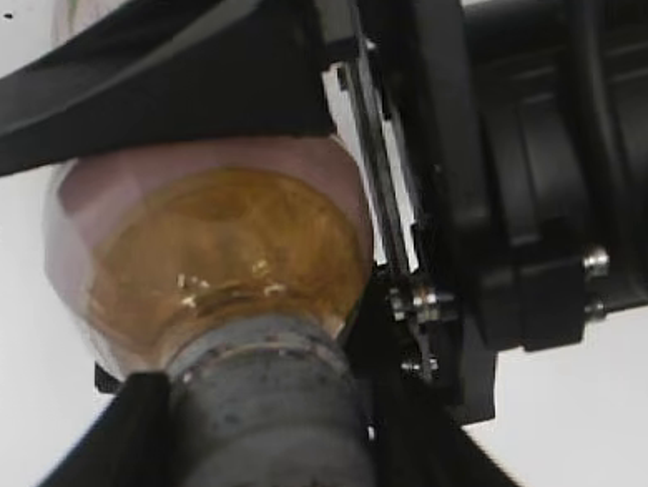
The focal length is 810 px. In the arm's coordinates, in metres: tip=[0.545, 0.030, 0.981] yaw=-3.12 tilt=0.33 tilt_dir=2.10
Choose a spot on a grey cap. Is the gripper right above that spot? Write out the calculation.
Grey cap: pixel (265, 456)
Going straight down, the gripper lands at: (275, 439)
Error right in the picture: about -0.003 m
Error up in the picture: about 0.010 m (as if seen from straight overhead; perspective puts the point's pixel below the landing spot)
Picture right, in the arm's axes = (cos(yaw), sin(yaw)) = (cos(-3.12), sin(-3.12)) = (-1.000, -0.022)
Picture up, in the arm's axes = (-sin(yaw), cos(yaw)) = (0.022, -1.000)
Move = error right * picture right + error up * picture up = -0.003 * (-1.000, -0.022) + 0.010 * (0.022, -1.000) = (0.003, -0.010) m
Goal = tip + move = (0.545, 0.030) + (0.003, -0.010) = (0.548, 0.020) m
Length of the move = sqrt(0.003^2 + (-0.010)^2) = 0.010 m
Lined up (within 0.02 m)? 0.010 < 0.02, so yes
